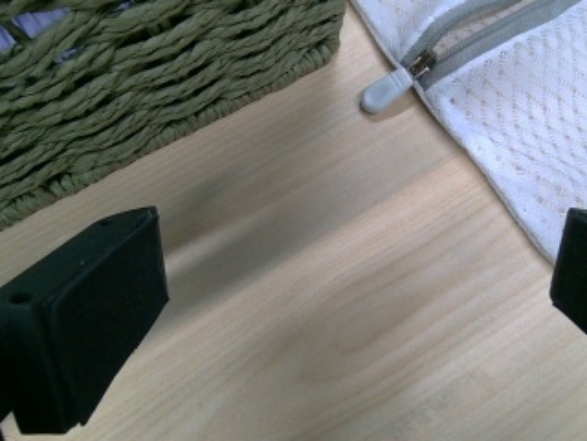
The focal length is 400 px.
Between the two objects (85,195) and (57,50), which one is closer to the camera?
(57,50)

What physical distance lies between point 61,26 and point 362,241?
0.346 ft

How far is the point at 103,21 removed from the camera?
0.301 feet

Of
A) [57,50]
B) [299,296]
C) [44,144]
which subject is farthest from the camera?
[299,296]

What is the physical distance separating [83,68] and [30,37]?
0.013 metres

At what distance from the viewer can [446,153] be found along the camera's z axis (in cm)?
15.1

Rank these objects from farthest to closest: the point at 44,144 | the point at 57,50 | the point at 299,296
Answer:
the point at 299,296
the point at 44,144
the point at 57,50

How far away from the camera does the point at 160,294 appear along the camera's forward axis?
0.300 ft

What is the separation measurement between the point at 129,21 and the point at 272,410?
0.398ft

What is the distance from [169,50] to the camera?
4.31 inches

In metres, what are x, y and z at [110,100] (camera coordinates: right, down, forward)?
(-0.051, -0.034, 0.117)

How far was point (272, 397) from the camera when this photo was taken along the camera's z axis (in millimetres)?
137

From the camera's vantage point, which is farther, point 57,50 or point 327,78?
point 327,78

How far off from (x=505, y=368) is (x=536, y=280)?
0.034 m

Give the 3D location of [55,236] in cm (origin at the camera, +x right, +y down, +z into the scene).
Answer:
(-8.4, 0.6, 15.0)

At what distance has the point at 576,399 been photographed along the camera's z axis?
13.2 centimetres

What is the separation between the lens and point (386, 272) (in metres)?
0.143

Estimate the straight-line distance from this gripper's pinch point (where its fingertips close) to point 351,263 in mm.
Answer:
37

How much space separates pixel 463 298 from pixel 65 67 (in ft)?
0.453

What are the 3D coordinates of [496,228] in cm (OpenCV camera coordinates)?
(7.7, 0.3, 14.5)

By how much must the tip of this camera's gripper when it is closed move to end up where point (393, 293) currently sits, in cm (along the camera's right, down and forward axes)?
(1.6, 2.4, 3.2)

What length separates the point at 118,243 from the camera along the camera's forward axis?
7.6cm

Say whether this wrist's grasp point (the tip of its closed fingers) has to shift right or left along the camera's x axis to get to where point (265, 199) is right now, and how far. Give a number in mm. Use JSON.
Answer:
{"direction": "left", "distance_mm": 30}

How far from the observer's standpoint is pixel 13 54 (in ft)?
0.292

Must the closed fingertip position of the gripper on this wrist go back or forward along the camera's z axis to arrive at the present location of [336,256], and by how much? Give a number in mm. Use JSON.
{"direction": "forward", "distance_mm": 35}

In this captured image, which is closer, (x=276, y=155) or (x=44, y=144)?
(x=44, y=144)

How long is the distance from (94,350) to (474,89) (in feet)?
0.500
